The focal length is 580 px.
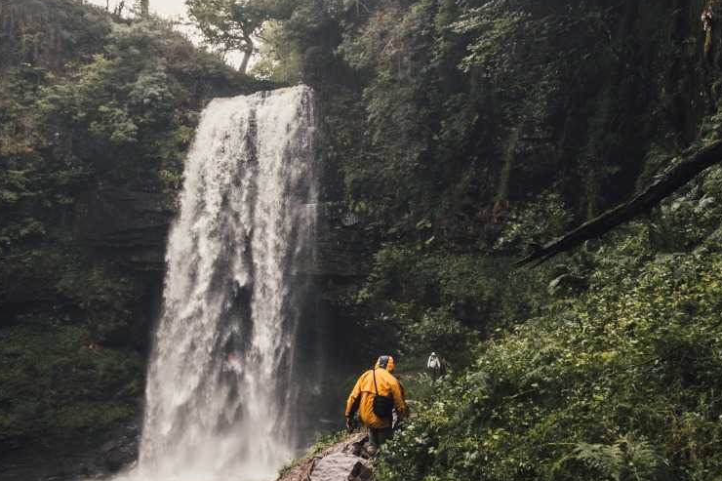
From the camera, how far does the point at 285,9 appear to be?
19.9m

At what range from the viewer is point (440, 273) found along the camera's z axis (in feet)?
44.6

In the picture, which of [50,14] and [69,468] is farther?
[50,14]

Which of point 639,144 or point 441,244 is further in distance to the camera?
point 441,244

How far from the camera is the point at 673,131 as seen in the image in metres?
8.54

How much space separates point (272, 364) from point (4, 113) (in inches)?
483

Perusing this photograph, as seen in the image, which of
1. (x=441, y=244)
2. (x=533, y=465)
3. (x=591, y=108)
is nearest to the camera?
(x=533, y=465)

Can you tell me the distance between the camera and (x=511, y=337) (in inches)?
275

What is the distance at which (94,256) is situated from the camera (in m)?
18.7

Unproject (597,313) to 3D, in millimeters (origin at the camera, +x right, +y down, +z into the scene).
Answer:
(2316, 710, 5803)

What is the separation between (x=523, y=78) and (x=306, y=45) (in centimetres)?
939

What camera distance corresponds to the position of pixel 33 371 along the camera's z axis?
16366 millimetres

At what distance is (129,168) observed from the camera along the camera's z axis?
747 inches

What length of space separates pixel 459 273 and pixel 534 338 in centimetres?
699

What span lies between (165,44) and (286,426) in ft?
46.9

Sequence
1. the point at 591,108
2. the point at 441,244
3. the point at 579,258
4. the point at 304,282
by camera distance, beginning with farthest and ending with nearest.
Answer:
the point at 304,282 → the point at 441,244 → the point at 591,108 → the point at 579,258

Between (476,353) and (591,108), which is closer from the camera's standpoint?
(476,353)

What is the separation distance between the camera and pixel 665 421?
11.9ft

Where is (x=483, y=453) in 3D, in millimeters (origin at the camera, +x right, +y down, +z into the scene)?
(937, 1636, 4563)

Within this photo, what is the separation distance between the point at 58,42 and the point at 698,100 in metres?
21.1

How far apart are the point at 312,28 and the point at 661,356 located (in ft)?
55.3

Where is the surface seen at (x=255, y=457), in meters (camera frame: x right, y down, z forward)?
(-2.90, 5.85, 15.74)

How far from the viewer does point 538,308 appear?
885 cm
